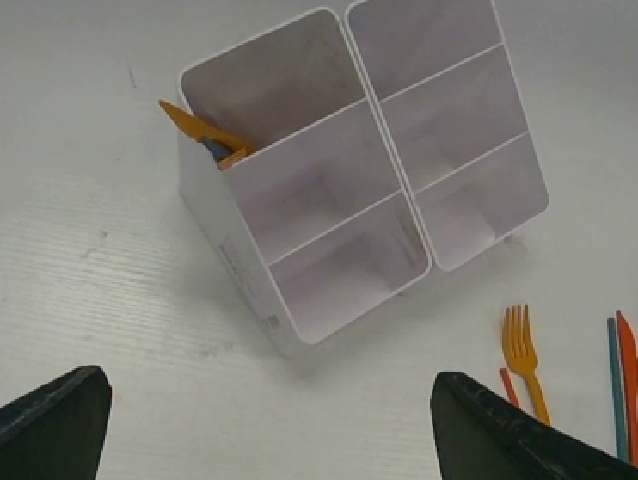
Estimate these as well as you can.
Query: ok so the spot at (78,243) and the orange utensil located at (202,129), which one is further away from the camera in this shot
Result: the spot at (78,243)
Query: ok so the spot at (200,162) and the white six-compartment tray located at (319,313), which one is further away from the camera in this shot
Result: the white six-compartment tray located at (319,313)
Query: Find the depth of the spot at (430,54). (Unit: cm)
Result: 45.9 centimeters
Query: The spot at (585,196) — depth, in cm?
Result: 52.5 centimeters
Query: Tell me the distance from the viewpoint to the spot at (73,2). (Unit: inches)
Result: 18.9 inches
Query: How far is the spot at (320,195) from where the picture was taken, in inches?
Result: 18.3 inches
